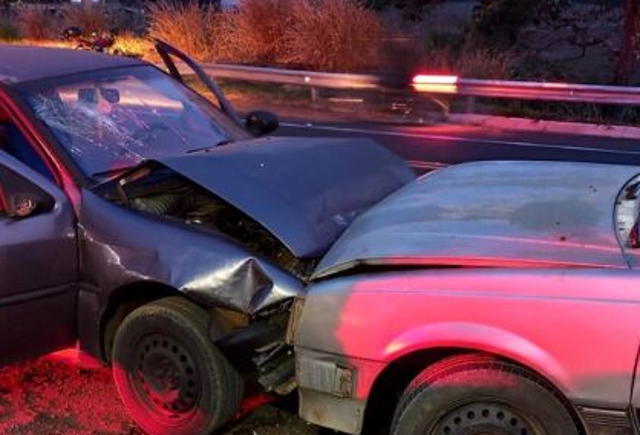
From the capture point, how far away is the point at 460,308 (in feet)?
10.7

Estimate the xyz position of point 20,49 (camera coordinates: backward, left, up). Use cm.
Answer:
(-541, 168, 94)

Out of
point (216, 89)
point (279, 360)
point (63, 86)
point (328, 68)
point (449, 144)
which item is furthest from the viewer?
point (328, 68)

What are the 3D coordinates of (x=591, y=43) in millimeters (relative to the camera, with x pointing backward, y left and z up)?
(-22864, -6634, 4240)

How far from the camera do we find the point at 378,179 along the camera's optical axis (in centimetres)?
496

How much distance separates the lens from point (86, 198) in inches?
170

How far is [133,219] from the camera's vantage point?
4189mm

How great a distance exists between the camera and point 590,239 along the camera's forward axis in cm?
338

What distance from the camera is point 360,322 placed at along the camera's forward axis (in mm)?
3464

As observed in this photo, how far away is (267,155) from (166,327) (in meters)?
1.05

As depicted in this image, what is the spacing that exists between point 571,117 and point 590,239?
12.1 metres

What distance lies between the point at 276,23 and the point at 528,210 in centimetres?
1823

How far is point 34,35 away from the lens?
1156 inches

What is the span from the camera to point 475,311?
3.25m

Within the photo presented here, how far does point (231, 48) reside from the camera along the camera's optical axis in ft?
72.2

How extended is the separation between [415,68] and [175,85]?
13.2 metres

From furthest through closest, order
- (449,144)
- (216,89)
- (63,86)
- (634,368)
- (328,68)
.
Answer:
(328,68) → (449,144) → (216,89) → (63,86) → (634,368)

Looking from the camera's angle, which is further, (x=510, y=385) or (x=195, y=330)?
(x=195, y=330)

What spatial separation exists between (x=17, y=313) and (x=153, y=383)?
0.66 meters

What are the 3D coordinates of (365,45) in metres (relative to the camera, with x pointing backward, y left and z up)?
(-20.08, -0.96, 3.65)

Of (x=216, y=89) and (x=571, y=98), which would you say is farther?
(x=571, y=98)

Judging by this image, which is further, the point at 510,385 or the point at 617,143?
the point at 617,143

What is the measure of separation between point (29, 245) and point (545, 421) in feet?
7.61
